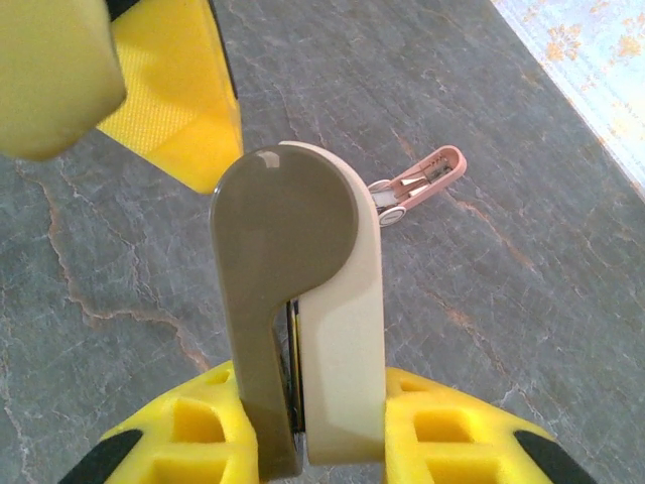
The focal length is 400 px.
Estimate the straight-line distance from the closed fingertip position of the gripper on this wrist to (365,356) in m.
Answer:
0.03

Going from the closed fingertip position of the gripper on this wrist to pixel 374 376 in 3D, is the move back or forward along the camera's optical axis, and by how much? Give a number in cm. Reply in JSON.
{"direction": "back", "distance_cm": 2.0}

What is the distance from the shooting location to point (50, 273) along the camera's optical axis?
21.4 cm

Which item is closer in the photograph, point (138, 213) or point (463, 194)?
point (138, 213)

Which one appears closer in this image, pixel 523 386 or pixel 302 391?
pixel 302 391

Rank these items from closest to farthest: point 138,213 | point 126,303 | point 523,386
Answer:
point 126,303 → point 138,213 → point 523,386

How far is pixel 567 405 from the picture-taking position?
28.6 centimetres

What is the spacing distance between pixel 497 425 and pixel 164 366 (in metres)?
0.19

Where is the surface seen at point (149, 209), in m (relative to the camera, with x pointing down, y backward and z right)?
(-0.019, -0.253, -0.114)

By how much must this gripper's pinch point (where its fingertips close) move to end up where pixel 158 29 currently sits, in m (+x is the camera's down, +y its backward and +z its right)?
(-0.095, -0.019, -0.049)

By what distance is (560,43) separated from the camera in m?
0.54

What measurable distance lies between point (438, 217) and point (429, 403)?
281 millimetres

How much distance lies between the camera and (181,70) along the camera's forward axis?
4.44 inches

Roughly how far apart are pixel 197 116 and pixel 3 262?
0.17 metres

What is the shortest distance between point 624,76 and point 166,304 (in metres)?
0.58

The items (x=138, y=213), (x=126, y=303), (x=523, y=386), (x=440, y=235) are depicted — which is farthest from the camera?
(x=440, y=235)

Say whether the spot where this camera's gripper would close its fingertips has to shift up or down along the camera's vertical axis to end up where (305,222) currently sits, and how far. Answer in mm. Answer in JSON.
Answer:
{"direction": "up", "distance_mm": 38}

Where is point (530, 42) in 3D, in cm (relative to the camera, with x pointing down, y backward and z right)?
(-28.9, -57.5, 30.1)

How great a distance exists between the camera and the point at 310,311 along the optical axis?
0.07 metres

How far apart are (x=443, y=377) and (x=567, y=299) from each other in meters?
0.16

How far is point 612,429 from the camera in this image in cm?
28.8

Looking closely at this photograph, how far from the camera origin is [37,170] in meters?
0.24

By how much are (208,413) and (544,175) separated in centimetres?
44.8

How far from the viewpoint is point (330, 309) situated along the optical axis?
72 mm

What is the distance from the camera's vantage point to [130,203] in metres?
0.25

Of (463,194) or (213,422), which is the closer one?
(213,422)

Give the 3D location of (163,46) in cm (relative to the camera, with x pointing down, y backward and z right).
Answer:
(-5.5, -11.2, -4.7)
